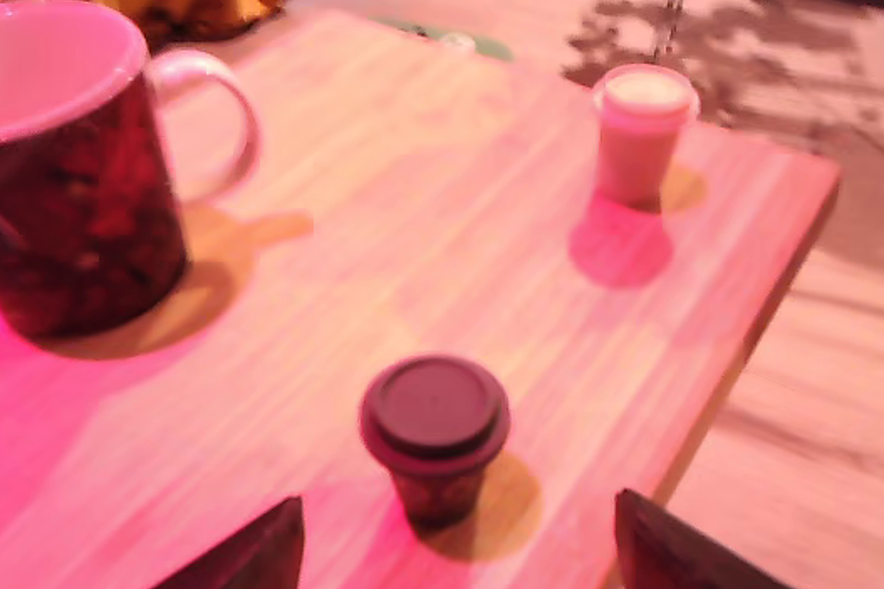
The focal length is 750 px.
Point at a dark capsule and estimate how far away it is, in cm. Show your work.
Location: (435, 433)
Opposite edges: (385, 467), (505, 396)
Size in the image = √((505 − 385)² + (467 − 396)²) = 139 px
True size ≈ 3.3 cm
Depth = focal length × true size ÷ size in the image = 750 × 3.3 ÷ 139 = 17.8 cm
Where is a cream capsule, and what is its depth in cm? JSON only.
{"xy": [646, 131], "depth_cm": 26.2}
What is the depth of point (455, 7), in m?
1.970
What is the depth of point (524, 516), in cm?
20.3
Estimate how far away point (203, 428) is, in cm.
22.6
